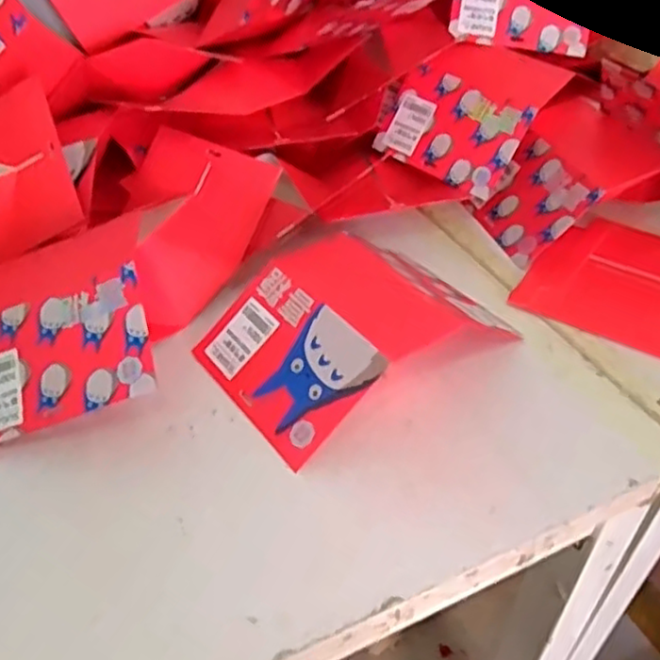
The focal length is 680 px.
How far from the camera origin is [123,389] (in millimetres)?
455

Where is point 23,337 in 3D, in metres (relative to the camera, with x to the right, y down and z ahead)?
(-0.221, 0.005, 0.491)

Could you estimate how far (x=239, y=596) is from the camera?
15.45 inches

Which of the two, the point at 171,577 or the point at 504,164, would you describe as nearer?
the point at 171,577

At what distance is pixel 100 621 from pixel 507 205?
1.709 feet

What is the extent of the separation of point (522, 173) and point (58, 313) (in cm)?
46.0

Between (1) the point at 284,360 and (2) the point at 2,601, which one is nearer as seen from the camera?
(2) the point at 2,601

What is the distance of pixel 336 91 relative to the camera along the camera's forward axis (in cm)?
71.7

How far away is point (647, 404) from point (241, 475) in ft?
0.999

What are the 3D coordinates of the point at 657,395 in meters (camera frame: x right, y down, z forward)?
(0.248, 0.050, 0.514)

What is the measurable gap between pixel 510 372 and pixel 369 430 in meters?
0.128

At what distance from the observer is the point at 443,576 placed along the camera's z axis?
0.402 m

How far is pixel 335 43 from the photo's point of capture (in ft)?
2.321

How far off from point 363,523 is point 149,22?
606 mm

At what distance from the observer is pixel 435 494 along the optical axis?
1.473 feet

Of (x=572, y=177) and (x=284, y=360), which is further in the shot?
(x=572, y=177)

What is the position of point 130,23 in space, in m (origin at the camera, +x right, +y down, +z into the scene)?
(-0.216, -0.333, 0.737)

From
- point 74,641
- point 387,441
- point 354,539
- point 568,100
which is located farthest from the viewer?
point 568,100

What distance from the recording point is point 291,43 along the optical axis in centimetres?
70.3

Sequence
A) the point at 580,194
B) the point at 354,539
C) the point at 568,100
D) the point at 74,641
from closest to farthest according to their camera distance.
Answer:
the point at 74,641 < the point at 354,539 < the point at 580,194 < the point at 568,100

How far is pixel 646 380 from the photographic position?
0.528m

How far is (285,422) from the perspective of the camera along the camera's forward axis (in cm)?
47.7

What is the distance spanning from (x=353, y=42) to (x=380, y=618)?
0.565m
